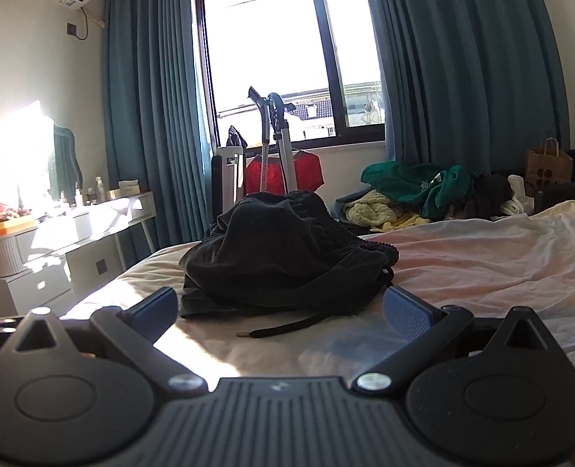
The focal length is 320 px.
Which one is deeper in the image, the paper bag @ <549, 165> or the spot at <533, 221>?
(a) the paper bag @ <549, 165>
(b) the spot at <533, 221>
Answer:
a
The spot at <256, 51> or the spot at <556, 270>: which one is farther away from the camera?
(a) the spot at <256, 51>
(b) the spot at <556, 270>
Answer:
a
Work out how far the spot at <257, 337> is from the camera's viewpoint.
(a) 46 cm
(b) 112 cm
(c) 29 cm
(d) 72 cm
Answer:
a
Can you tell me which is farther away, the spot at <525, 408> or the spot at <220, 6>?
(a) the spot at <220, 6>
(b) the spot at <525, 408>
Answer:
a
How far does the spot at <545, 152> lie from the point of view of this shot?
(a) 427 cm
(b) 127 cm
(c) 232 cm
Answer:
b
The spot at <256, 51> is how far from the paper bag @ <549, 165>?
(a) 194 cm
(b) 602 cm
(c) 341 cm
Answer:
a
